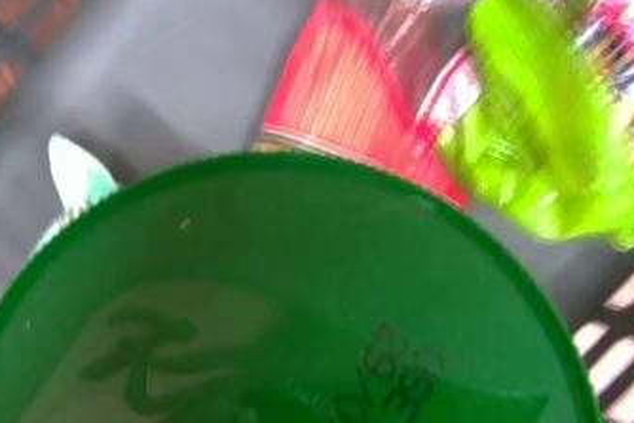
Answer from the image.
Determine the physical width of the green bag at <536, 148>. Somewhere near 4.9 centimeters.
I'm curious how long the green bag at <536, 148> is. It measures roughly 7.3 centimeters.
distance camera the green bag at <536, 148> Roughly 18.2 centimeters.
